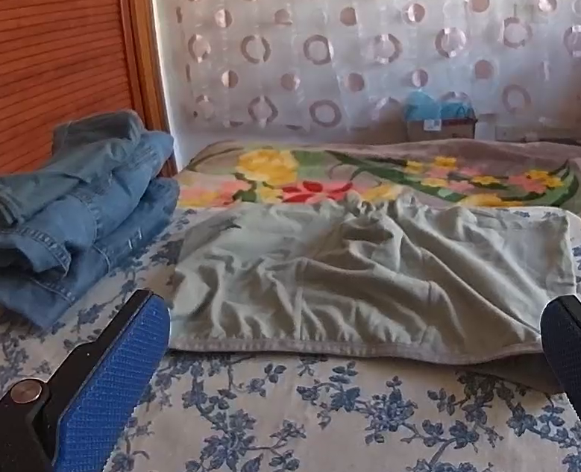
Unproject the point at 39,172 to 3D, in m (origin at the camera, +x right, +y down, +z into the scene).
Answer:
(-0.260, -0.054, 0.419)

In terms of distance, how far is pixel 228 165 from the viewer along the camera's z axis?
1498 millimetres

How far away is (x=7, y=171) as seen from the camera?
3.086ft

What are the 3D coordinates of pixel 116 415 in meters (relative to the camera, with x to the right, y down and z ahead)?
(-0.039, 0.041, 0.092)

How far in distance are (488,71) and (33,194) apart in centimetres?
202.5

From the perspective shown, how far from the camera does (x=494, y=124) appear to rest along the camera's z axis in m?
1.986

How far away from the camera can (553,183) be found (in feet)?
3.747

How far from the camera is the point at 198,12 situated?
2.146m

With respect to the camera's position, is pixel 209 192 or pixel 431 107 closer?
pixel 209 192

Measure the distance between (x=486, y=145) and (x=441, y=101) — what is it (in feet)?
2.468

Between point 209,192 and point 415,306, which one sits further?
point 209,192

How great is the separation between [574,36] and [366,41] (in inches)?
39.34

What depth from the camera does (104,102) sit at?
1.267 metres

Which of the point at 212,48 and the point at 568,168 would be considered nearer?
the point at 568,168

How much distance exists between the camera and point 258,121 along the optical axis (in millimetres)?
2347

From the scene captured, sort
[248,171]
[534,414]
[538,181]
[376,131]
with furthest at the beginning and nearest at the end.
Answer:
[376,131], [248,171], [538,181], [534,414]

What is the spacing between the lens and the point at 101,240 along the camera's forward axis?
472 mm

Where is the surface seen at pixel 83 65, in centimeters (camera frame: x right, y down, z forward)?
(-60.7, -45.6, 115.7)

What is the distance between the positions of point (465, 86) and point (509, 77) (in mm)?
219

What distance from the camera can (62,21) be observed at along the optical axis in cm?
103.7

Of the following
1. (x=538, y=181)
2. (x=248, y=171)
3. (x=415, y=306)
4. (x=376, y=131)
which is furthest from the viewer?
(x=376, y=131)

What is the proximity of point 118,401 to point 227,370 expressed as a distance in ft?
0.866

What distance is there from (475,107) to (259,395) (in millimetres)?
2022
